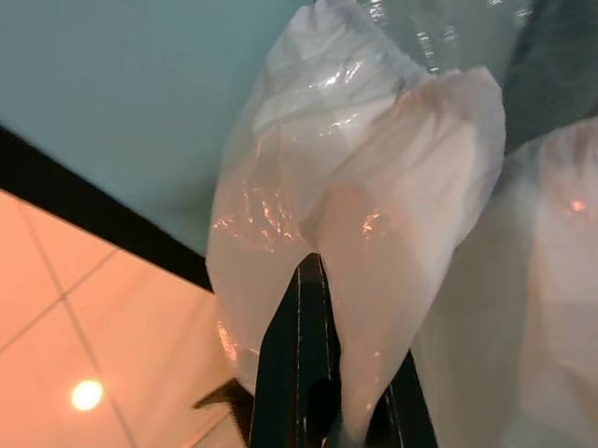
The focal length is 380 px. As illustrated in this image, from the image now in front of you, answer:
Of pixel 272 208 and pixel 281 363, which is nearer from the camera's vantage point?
pixel 281 363

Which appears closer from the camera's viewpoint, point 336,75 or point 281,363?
point 281,363

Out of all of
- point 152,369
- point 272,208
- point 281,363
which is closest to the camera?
point 281,363

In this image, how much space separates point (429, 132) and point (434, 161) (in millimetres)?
10

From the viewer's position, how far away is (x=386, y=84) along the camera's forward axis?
0.442 feet

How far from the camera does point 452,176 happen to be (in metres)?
0.08

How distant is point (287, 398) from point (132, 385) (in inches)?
35.48

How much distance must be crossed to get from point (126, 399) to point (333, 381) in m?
0.91

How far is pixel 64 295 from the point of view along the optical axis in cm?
92.3

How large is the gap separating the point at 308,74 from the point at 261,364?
0.12 metres

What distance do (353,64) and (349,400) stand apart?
0.389 feet

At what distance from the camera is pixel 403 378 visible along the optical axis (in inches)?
2.71

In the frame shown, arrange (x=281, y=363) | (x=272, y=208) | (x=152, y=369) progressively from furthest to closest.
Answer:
(x=152, y=369) > (x=272, y=208) > (x=281, y=363)

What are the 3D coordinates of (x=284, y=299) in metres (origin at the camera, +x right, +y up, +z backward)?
(-0.004, -0.016, -0.083)

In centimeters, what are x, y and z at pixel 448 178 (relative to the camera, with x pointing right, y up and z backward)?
(3.1, 0.9, -8.0)

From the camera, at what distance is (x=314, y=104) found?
0.466 ft

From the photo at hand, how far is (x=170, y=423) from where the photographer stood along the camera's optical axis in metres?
0.79

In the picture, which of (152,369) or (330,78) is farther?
(152,369)

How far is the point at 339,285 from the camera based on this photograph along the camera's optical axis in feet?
0.27

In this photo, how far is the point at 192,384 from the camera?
805mm

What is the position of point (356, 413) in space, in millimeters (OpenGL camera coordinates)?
(10, -34, -67)

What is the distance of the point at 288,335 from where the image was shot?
75 millimetres

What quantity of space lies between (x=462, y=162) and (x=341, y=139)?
0.05 meters
